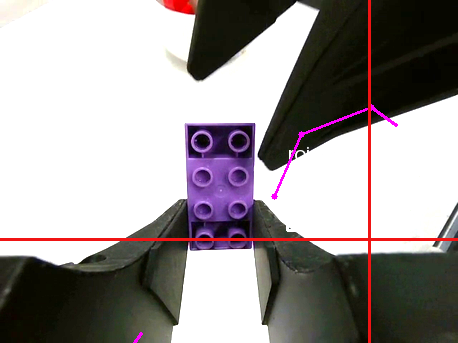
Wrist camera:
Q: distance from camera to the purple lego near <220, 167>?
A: 13.3 cm
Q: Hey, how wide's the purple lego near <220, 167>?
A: 3.2 cm
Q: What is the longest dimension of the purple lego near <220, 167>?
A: 6.3 cm
